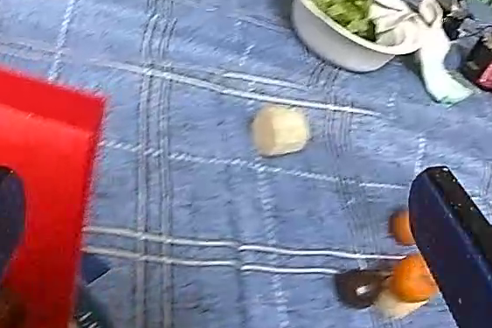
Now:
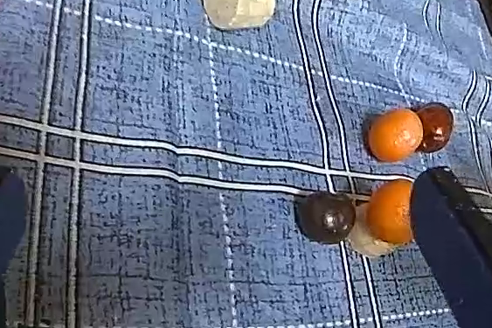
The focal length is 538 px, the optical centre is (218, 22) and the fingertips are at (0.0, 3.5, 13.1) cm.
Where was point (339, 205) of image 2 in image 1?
[369, 278]
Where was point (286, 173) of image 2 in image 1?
[326, 259]
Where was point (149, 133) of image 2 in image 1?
[218, 236]
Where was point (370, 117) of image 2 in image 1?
[396, 211]
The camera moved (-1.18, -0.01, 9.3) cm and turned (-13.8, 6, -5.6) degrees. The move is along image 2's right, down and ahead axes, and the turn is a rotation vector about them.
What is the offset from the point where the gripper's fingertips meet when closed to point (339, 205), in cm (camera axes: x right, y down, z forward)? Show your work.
Match in image 1: (369, 278)
Lens distortion: too large to triangulate
Depth by eye ~ 25.0 cm
Right of the camera ~ 6.0 cm
Down from the camera ~ 9.0 cm
Offset = (right, down, depth) - fingertips = (6.0, 9.0, 25.0) - (0.0, 3.5, 13.1) = (6.0, 5.5, 11.9) cm
Between the fingers? no
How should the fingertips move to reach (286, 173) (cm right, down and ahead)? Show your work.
Match in image 1: (326, 259)
Lens distortion: too large to triangulate
Depth by eye ~ 27.2 cm
Right of the camera ~ 3.6 cm
Down from the camera ~ 7.9 cm
Offset = (right, down, depth) - fingertips = (3.6, 7.9, 27.2) - (0.0, 3.5, 13.1) = (3.6, 4.4, 14.1) cm
Between the fingers? no
